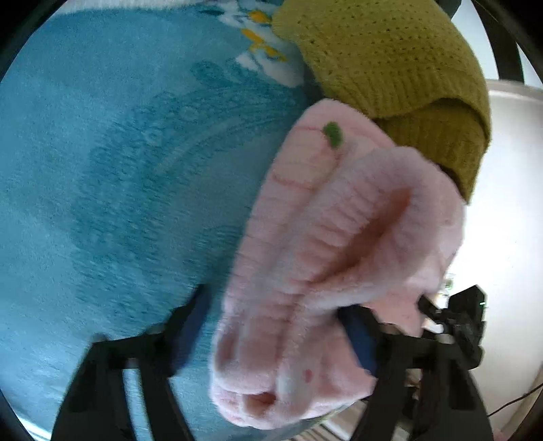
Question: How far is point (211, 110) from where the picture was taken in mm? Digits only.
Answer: 115

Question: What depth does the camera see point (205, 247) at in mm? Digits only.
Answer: 124

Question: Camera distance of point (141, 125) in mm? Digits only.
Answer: 96

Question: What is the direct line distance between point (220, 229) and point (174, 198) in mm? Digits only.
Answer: 34

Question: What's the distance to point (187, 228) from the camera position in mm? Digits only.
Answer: 118

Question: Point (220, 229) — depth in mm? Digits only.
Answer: 127

